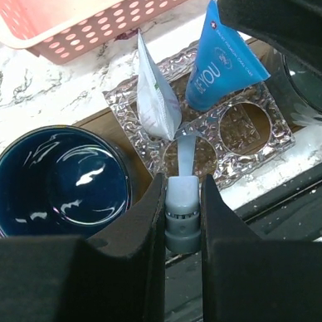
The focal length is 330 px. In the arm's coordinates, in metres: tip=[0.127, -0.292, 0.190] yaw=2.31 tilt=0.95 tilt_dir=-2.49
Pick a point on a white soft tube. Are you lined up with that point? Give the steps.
White soft tube: at (156, 99)
Spot straight below the gripper: (187, 182)
Gap right in the image ≈ -0.014 m
Gap up in the image ≈ 0.037 m
Image right, in the arm's axes = (cos(yaw), sin(yaw)) = (cos(2.31), sin(2.31)) = (-0.674, 0.739)
Image up, in the arm's axes = (-sin(yaw), cos(yaw)) = (-0.739, -0.674)
Move = gap right × image right + gap up × image up = -0.014 × (-0.674, 0.739) + 0.037 × (-0.739, -0.674) = (-0.018, -0.035) m
New position = tip + move = (0.127, -0.292) + (-0.018, -0.035) = (0.109, -0.327) m
Length of the move = √((-0.018)² + (-0.035)²) = 0.039 m
Lined up (within 0.02 m)? 0.039 ≥ 0.02, so no
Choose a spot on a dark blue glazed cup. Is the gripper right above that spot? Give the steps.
Dark blue glazed cup: at (58, 185)
Spot straight below the gripper: (187, 182)
Gap right in the image ≈ -0.099 m
Gap up in the image ≈ -0.010 m
Image right, in the arm's axes = (cos(yaw), sin(yaw)) = (cos(2.31), sin(2.31)) = (-0.674, 0.739)
Image up, in the arm's axes = (-sin(yaw), cos(yaw)) = (-0.739, -0.674)
Move = gap right × image right + gap up × image up = -0.099 × (-0.674, 0.739) + (-0.010) × (-0.739, -0.674) = (0.074, -0.066) m
New position = tip + move = (0.127, -0.292) + (0.074, -0.066) = (0.201, -0.358) m
Length of the move = √(0.074² + (-0.066)²) = 0.099 m
Lined up (within 0.02 m)? 0.099 ≥ 0.02, so no
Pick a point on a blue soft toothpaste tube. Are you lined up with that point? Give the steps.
Blue soft toothpaste tube: at (224, 62)
Spot straight below the gripper: (187, 182)
Gap right in the image ≈ 0.022 m
Gap up in the image ≈ 0.063 m
Image right, in the arm's axes = (cos(yaw), sin(yaw)) = (cos(2.31), sin(2.31)) = (-0.674, 0.739)
Image up, in the arm's axes = (-sin(yaw), cos(yaw)) = (-0.739, -0.674)
Move = gap right × image right + gap up × image up = 0.022 × (-0.674, 0.739) + 0.063 × (-0.739, -0.674) = (-0.061, -0.026) m
New position = tip + move = (0.127, -0.292) + (-0.061, -0.026) = (0.066, -0.318) m
Length of the move = √((-0.061)² + (-0.026)²) = 0.066 m
Lined up (within 0.02 m)? 0.066 ≥ 0.02, so no
